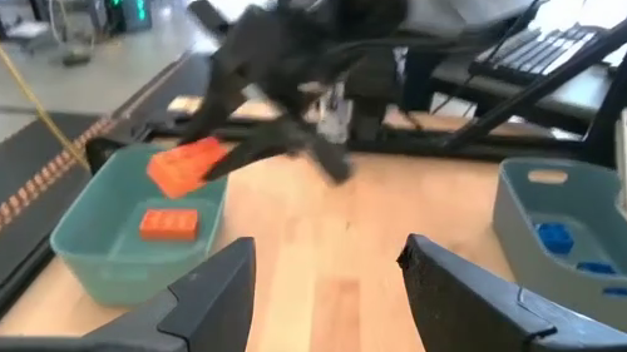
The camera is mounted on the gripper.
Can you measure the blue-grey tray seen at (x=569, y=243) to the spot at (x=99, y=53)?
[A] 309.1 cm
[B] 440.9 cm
[B] 440.9 cm
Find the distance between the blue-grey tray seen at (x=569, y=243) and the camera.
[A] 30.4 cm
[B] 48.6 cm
[B] 48.6 cm
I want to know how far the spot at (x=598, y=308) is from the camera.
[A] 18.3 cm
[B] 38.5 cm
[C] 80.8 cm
[B] 38.5 cm
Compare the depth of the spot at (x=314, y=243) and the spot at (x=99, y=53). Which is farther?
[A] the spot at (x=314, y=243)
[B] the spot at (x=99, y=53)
[B] the spot at (x=99, y=53)
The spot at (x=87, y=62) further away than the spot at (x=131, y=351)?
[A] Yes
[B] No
[A] Yes
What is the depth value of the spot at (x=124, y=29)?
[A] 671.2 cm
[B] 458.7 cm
[B] 458.7 cm
